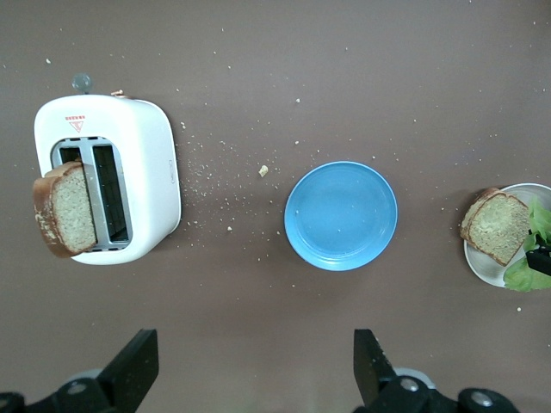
Measured from the camera, the blue plate is 0.60 m away.
The span of the blue plate from edge to edge is 0.20 m.
Relative to the camera, the toast slice near (64,218) sits at a depth of 0.38 m.
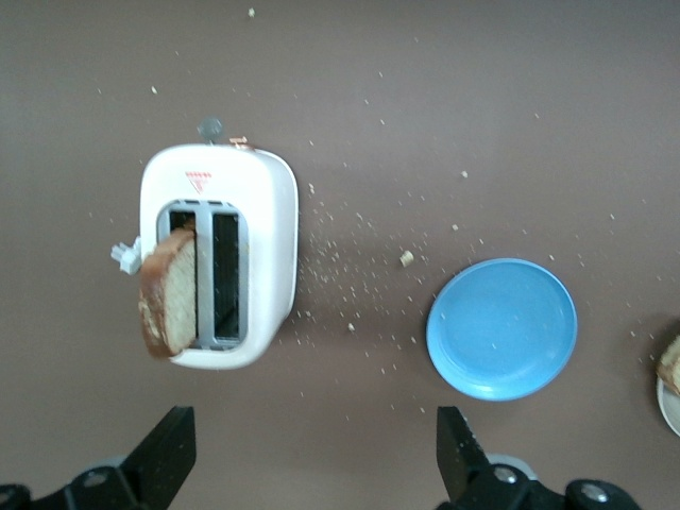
Measured from the camera, the blue plate is 0.56 m away.
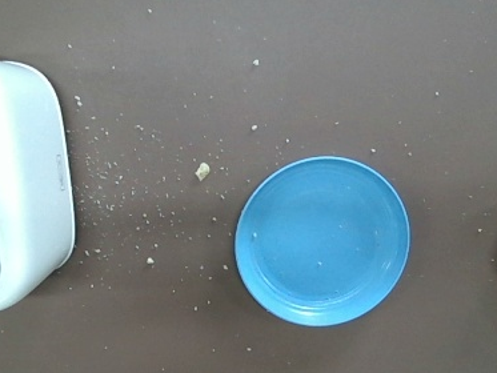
Measured from the camera, the blue plate is 0.60 m away.
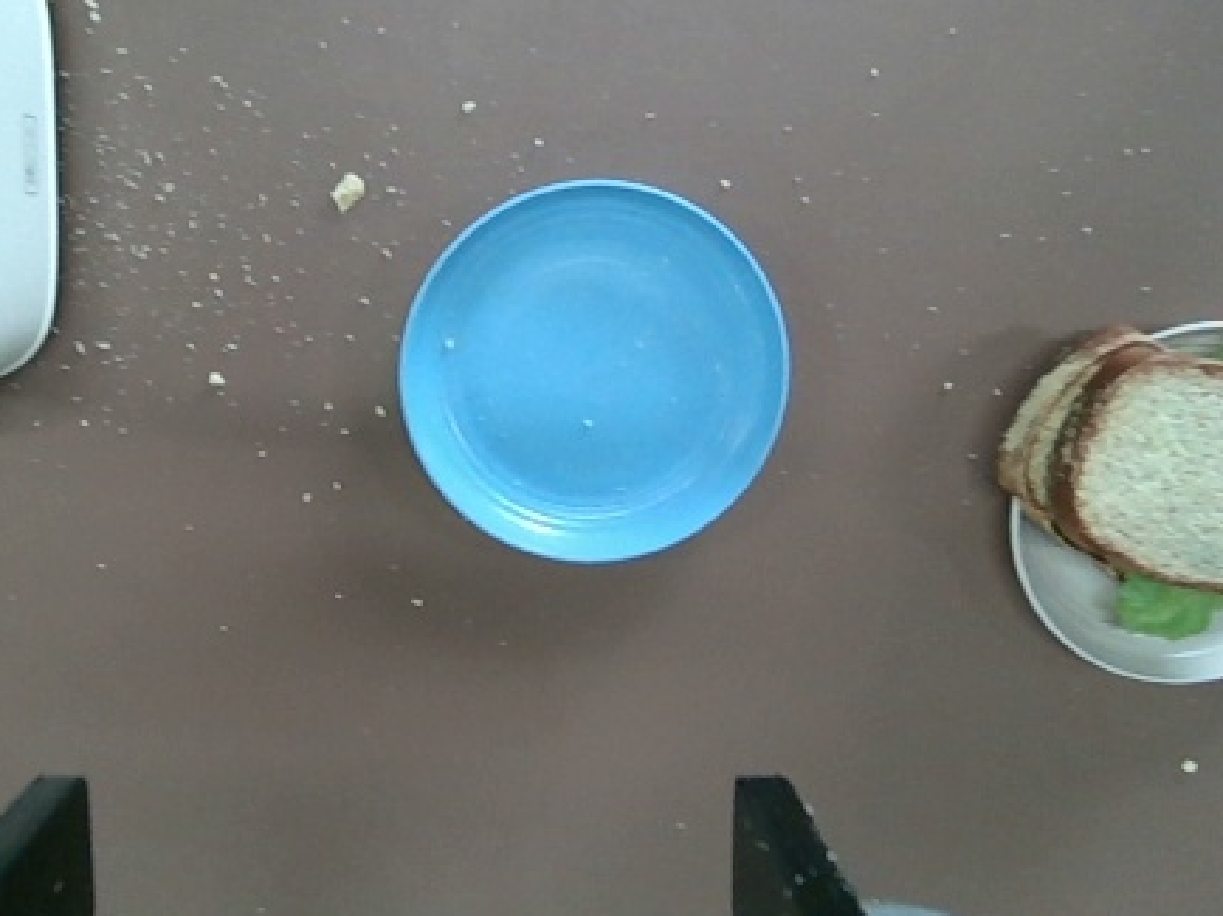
Measured from the camera, the blue plate is 0.57 m away.
